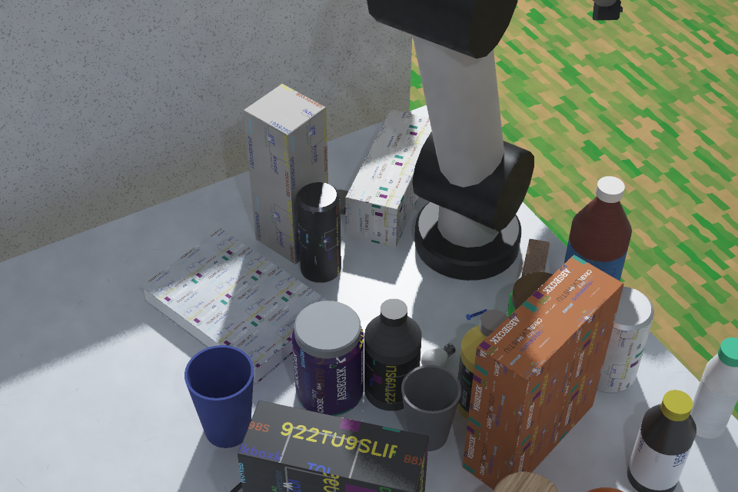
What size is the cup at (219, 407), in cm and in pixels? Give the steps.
Actual size ≈ 11.8 cm
Edges: (219, 345), (219, 447)
Apparent size = 447 - 345 = 102 px
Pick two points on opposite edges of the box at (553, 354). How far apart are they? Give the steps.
Actual size ≈ 25.4 cm
Edges: (464, 453), (620, 282)
Apparent size = √((620 - 464)² + (453 - 282)²) = 231 px
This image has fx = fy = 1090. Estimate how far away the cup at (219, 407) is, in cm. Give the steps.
Depth = focal length · actual size / apparent size = 1090 · 11.8 / 102 = 126.1 cm
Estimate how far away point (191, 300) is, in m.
1.352
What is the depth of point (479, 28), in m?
1.037
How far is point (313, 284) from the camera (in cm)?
140.7
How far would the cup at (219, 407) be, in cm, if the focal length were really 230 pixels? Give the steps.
Depth = focal length · actual size / apparent size = 230 · 11.8 / 102 = 26.6 cm
